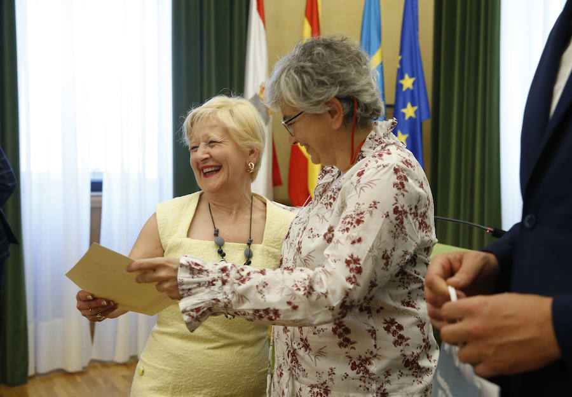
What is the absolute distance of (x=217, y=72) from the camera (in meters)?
4.11

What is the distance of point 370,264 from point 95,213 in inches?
136

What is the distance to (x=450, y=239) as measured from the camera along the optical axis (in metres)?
4.02

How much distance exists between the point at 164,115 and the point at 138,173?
1.64ft

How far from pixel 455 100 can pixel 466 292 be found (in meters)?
3.46

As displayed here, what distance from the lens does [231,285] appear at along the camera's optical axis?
1.03 m

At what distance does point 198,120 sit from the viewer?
1.87 meters

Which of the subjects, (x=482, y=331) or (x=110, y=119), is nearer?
(x=482, y=331)

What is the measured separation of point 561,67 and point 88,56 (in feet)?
11.8

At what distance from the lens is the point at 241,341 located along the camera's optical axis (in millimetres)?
1656

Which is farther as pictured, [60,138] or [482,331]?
[60,138]

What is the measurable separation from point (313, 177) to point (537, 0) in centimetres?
203

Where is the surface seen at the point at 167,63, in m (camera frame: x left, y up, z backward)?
(0.93, 1.06, -3.98)

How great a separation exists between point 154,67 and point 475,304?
12.3 ft

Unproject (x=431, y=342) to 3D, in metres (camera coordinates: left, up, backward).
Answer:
(-0.37, -0.36, -1.27)

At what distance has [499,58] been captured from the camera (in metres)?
3.74

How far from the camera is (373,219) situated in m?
1.03

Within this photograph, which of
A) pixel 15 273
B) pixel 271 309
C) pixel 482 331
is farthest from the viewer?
pixel 15 273

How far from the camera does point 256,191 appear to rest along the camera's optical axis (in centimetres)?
397

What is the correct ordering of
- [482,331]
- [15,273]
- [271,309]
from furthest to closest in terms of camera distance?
[15,273] > [271,309] > [482,331]

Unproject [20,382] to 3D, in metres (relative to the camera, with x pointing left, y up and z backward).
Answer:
(1.85, -1.28, -3.54)

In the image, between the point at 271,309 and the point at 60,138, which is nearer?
the point at 271,309

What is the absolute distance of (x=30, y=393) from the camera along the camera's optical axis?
11.1ft
